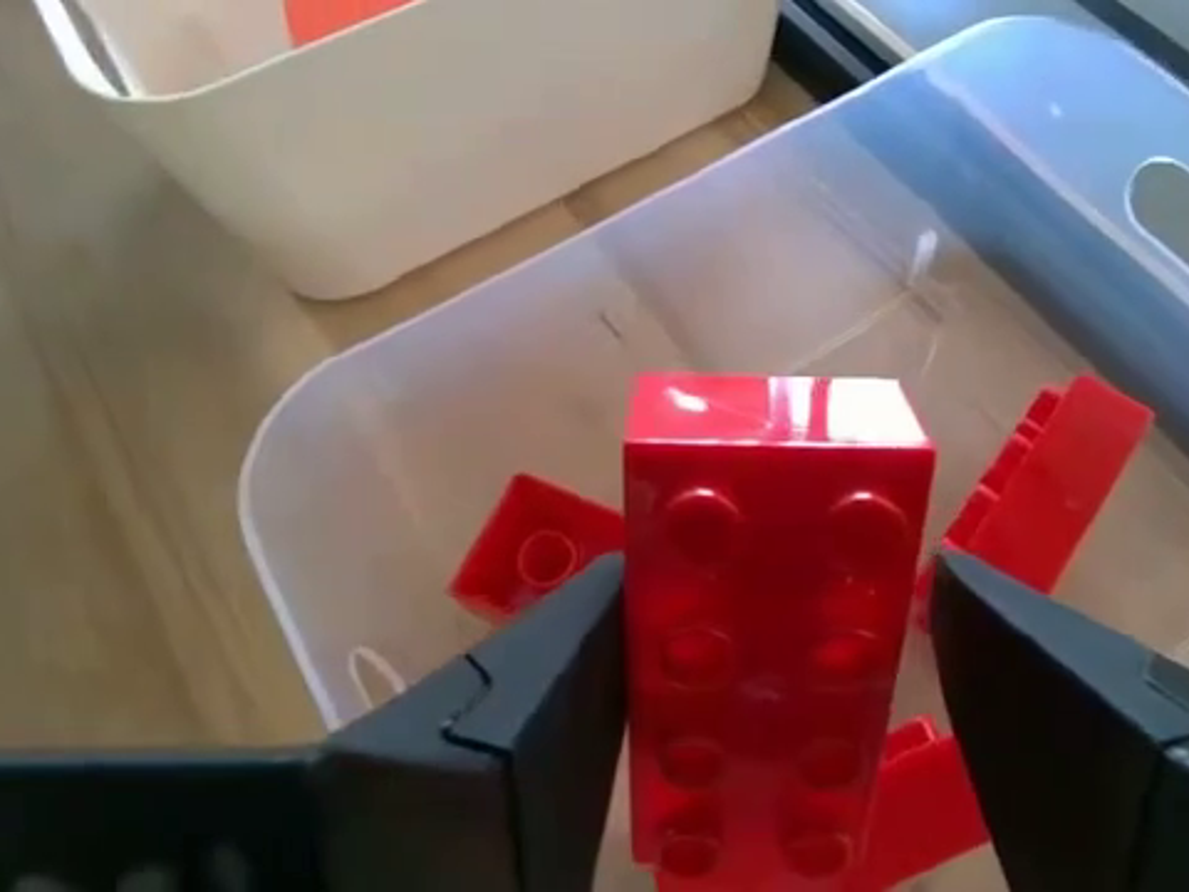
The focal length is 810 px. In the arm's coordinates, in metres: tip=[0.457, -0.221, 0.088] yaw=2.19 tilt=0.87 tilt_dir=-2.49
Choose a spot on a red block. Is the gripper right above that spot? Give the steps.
Red block: at (771, 618)
Spot straight below the gripper: (791, 585)
Gap right in the image ≈ -0.004 m
Gap up in the image ≈ -0.011 m
Image right, in the arm's axes = (cos(yaw), sin(yaw)) = (cos(2.19), sin(2.19)) = (-0.580, 0.814)
Image up, in the arm's axes = (-sin(yaw), cos(yaw)) = (-0.814, -0.580)
Move = gap right · image right + gap up · image up = -0.004 · (-0.580, 0.814) + (-0.011) · (-0.814, -0.580) = (0.011, 0.003) m
Target = tip + move = (0.457, -0.221) + (0.011, 0.003) = (0.468, -0.218) m
Length of the move = √(0.011² + 0.003²) = 0.011 m
Lined up (within 0.02 m)? 0.011 < 0.02, so yes
